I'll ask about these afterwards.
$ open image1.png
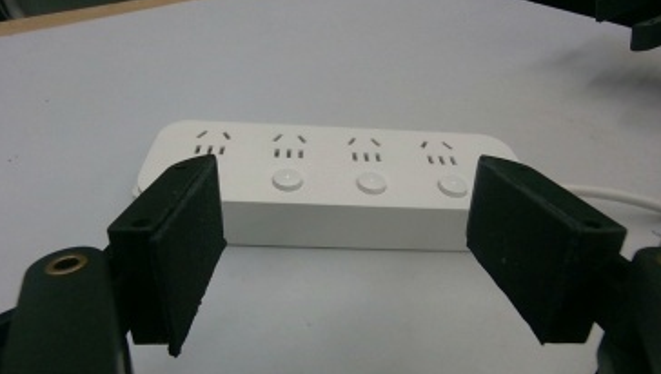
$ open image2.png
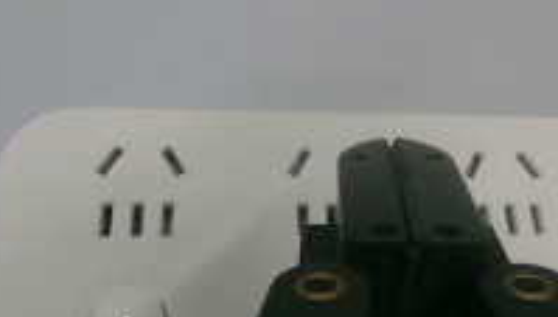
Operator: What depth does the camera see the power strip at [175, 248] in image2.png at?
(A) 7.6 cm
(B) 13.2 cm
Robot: (B) 13.2 cm
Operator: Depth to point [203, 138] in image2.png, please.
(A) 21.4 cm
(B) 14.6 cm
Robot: (B) 14.6 cm
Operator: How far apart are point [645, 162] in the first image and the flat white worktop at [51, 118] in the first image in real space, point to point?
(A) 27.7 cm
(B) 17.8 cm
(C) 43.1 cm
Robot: (C) 43.1 cm
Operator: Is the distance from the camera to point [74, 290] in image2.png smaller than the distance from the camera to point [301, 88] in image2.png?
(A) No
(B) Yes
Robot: (B) Yes
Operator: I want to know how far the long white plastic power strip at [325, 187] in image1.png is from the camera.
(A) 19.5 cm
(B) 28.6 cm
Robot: (A) 19.5 cm
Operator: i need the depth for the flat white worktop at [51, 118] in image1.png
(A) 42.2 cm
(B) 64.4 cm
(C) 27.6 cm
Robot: (C) 27.6 cm
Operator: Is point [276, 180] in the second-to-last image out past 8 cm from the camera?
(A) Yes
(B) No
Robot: (A) Yes
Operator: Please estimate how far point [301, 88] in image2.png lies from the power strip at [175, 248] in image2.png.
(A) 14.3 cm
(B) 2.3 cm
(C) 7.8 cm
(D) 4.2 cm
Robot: (C) 7.8 cm
